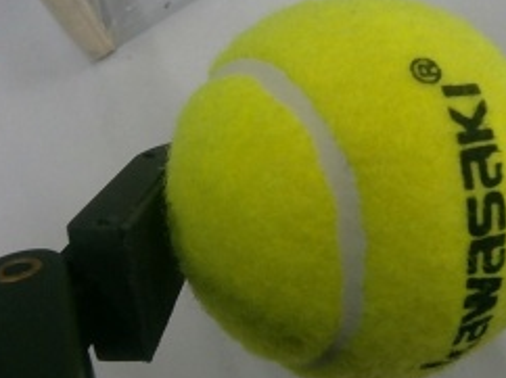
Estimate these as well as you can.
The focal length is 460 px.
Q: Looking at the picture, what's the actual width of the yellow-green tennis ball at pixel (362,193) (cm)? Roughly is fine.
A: About 6 cm, judging by the image.
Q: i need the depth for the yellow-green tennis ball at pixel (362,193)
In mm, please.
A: It's roughly 60 mm from the lens.
